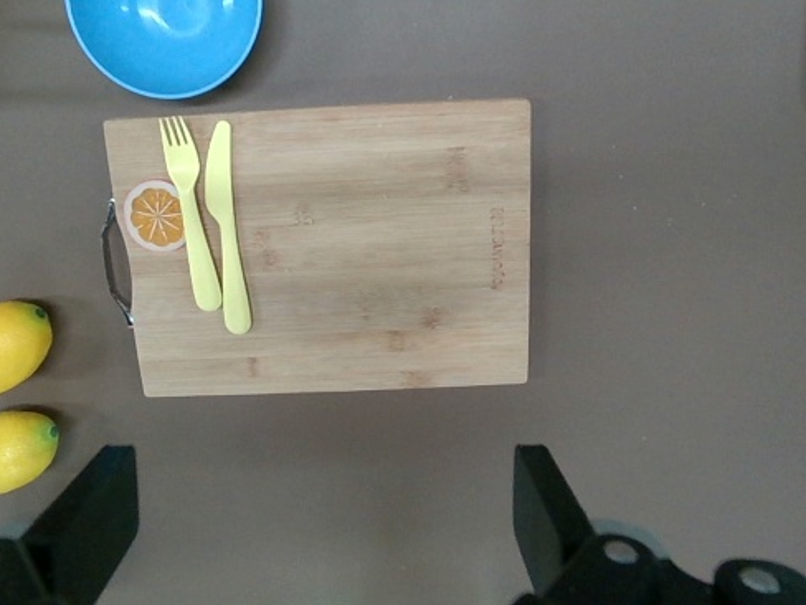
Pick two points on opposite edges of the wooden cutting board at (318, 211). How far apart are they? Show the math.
Real size ≈ 23.8 cm
Opposite edges: (314, 109), (325, 391)
Apparent size = sqrt((325 - 314)^2 + (391 - 109)^2) = 282 px
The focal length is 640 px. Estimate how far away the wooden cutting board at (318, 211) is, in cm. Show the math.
Depth = focal length * real size / apparent size = 640 * 23.8 / 282 = 54.0 cm
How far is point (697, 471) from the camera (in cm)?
57.2
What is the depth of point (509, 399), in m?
0.56
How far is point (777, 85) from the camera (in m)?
0.49
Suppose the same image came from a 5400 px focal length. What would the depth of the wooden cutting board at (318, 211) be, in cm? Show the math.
Depth = focal length * real size / apparent size = 5400 * 23.8 / 282 = 455.7 cm
